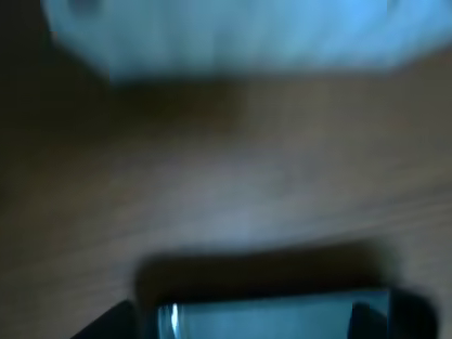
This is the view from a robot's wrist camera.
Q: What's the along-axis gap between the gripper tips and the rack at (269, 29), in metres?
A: 0.153 metres
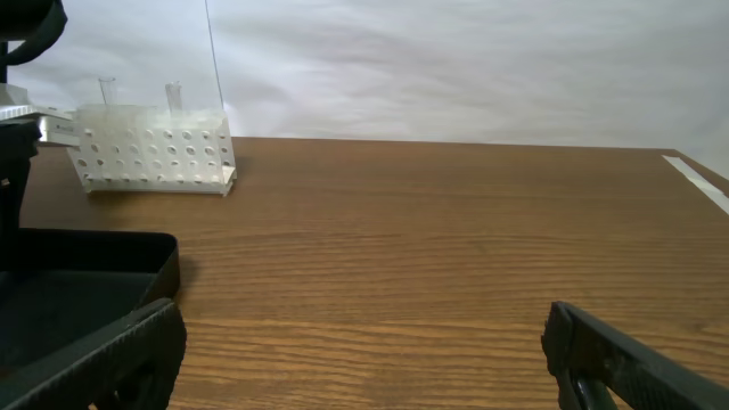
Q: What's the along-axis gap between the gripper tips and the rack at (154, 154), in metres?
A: 0.345 metres
